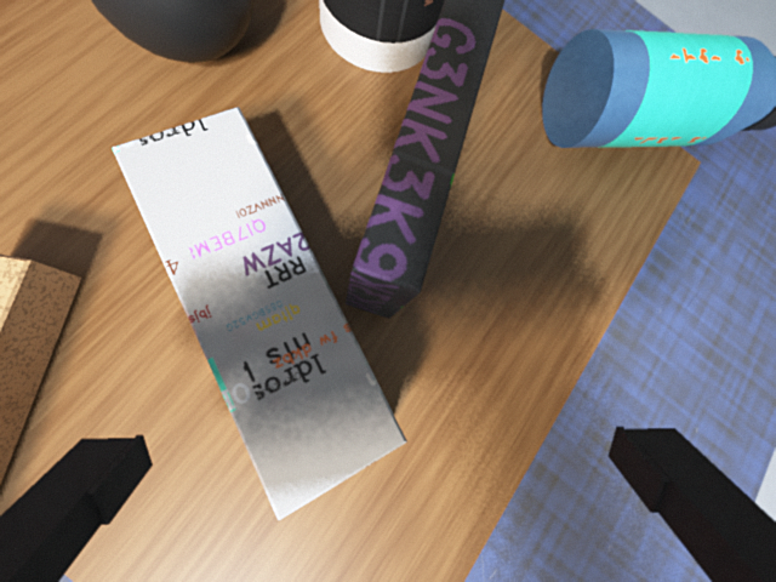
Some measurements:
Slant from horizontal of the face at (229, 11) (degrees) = 89
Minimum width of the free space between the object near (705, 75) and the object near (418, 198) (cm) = 3.6
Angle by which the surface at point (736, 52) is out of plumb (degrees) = 89
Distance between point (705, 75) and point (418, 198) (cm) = 13.2
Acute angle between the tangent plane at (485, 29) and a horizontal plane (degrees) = 0
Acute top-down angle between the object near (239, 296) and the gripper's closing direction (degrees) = 63
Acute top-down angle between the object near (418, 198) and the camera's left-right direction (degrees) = 73
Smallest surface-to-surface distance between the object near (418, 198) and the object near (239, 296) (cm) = 0.5
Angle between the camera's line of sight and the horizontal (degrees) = 75
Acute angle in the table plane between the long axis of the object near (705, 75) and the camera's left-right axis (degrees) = 7
